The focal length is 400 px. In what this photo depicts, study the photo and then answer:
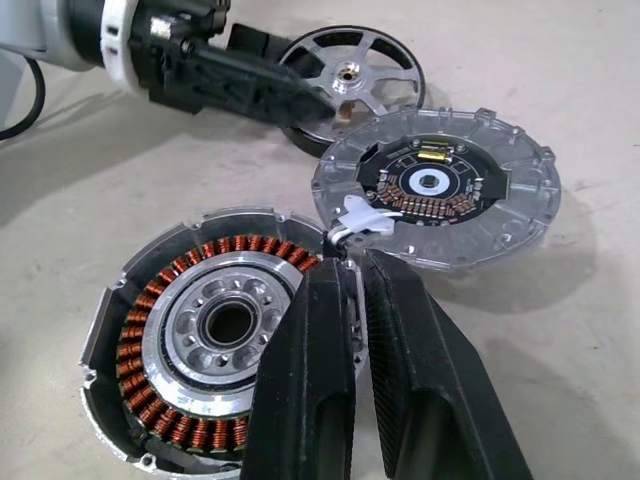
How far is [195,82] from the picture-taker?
194 millimetres

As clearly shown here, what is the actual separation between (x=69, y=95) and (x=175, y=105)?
0.388ft

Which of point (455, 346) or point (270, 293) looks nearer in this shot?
point (455, 346)

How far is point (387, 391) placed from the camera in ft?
0.227

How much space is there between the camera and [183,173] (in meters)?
0.211

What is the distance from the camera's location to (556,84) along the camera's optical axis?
8.51 inches

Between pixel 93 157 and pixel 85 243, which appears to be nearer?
pixel 85 243

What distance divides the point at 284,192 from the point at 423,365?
0.143 m

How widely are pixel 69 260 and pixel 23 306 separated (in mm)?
26

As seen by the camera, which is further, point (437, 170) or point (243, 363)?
point (437, 170)

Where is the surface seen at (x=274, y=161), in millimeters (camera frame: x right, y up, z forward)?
(-21, 42, 208)

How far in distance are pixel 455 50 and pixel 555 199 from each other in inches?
6.25

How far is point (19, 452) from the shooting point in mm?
132

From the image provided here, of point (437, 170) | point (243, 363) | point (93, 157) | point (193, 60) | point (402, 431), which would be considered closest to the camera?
point (402, 431)

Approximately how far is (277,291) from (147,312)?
48mm

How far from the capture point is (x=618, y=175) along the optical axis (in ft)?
0.570

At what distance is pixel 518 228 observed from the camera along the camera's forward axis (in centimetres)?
12.9

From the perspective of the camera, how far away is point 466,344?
67 millimetres

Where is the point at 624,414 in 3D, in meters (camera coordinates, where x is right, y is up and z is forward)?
(0.094, -0.053, 0.119)

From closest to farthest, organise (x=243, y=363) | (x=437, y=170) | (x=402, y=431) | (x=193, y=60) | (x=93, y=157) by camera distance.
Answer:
(x=402, y=431)
(x=243, y=363)
(x=437, y=170)
(x=193, y=60)
(x=93, y=157)

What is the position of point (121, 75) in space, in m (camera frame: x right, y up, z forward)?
(-0.099, 0.085, 0.201)

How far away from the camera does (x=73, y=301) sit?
16.8 cm

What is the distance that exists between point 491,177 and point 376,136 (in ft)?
0.161
